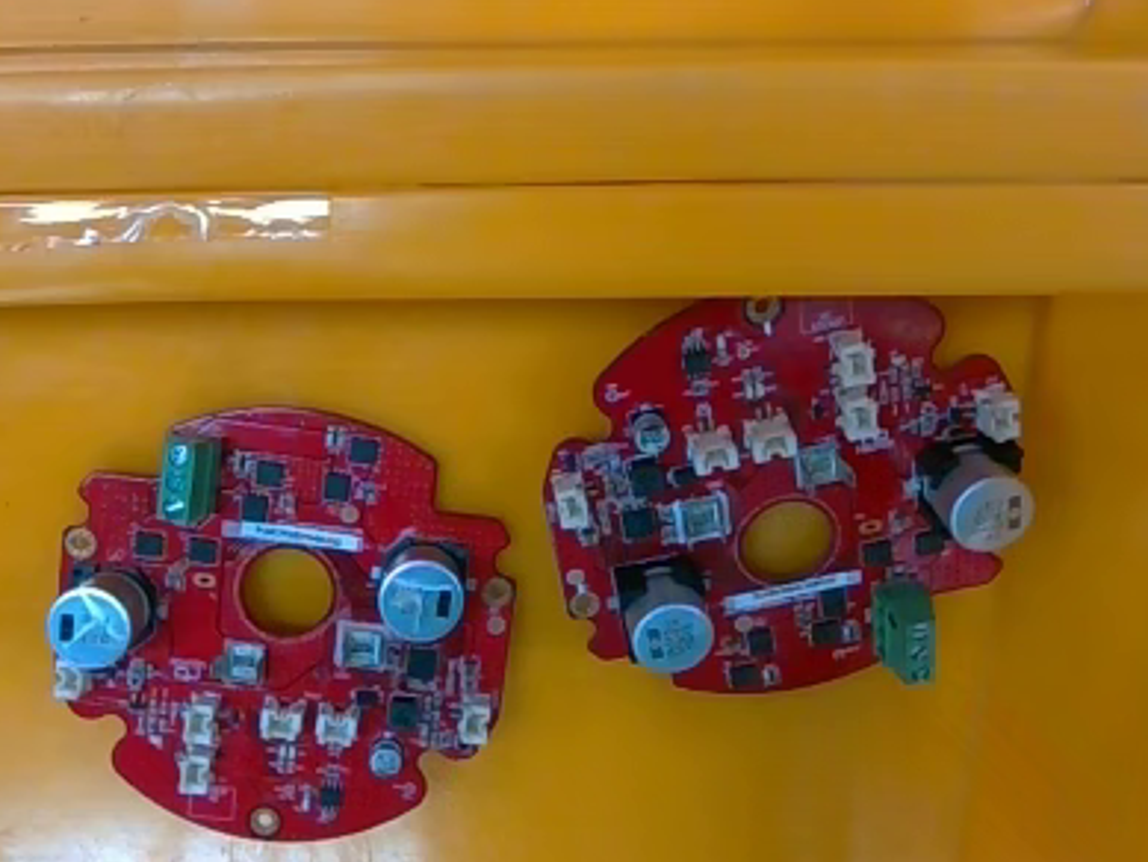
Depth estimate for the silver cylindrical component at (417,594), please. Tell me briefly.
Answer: 0.220 meters.
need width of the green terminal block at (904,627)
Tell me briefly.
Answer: About 0.011 meters.
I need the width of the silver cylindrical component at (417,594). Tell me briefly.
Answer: Best guess: 0.016 meters.
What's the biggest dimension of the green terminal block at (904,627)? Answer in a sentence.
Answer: It's 0.020 meters long.
